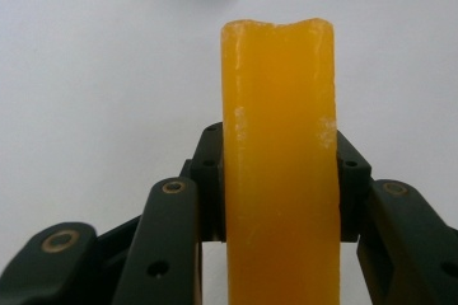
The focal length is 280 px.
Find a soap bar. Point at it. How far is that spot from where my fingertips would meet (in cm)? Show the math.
Where the fingertips would meet: pixel (262, 140), depth ≈ 10.8 cm
Soap bar: pixel (279, 122), depth ≈ 7.8 cm
Forward = object depth - fingertip depth = 7.8 - 10.8 = -3.0 cm
Right of the fingertips ≈ 0.3 cm
Down from the fingertips ≈ -0.4 cm
Straight-line distance = √(forward² + right² + down²) = √((-3.0)² + 0.3² + (-0.4)²) = 3.0 cm
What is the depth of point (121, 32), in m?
0.198
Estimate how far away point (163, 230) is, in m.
0.060
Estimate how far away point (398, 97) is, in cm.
18.8
